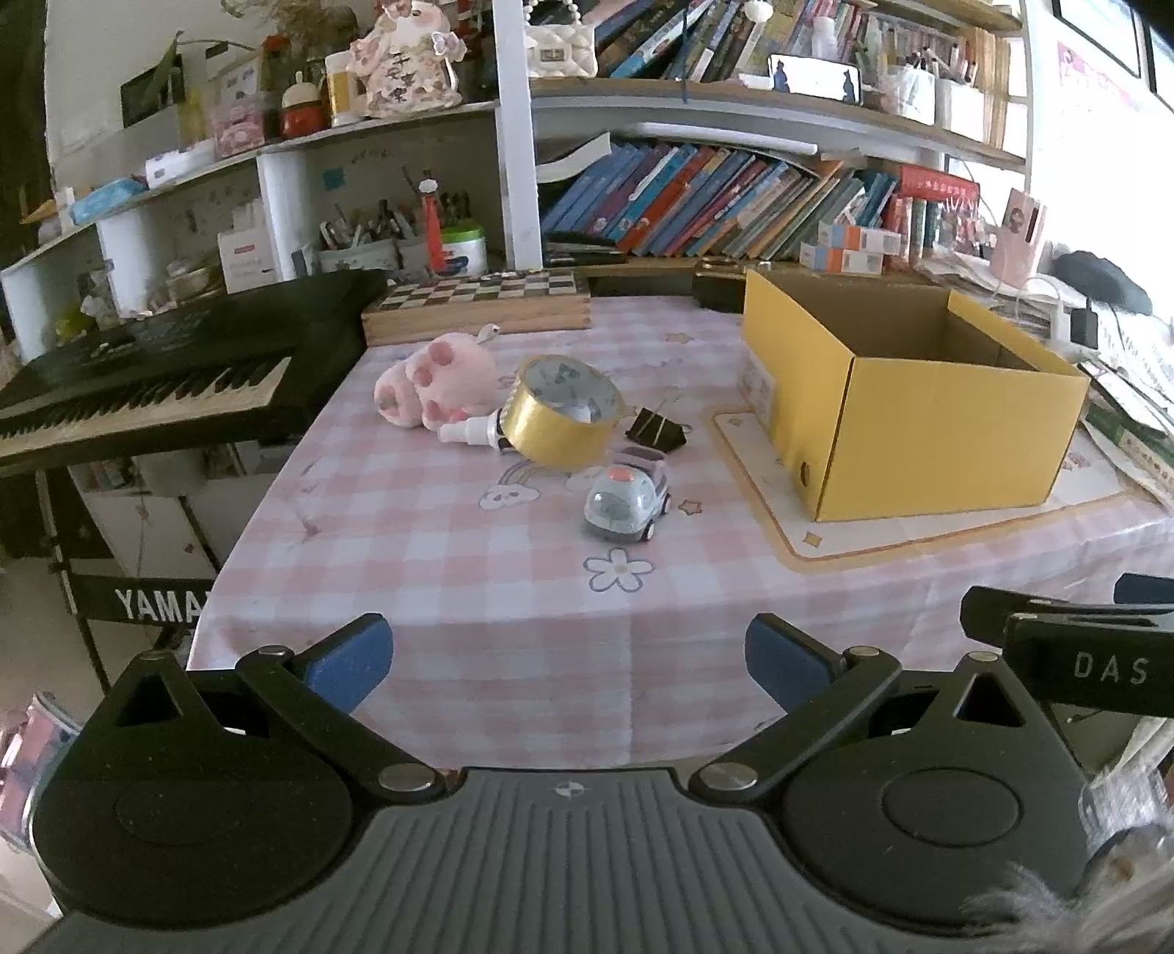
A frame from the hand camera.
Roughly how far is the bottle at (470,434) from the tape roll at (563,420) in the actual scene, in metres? ~0.09m
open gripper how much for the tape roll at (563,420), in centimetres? ~8cm
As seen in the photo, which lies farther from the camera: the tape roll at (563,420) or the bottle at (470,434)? The bottle
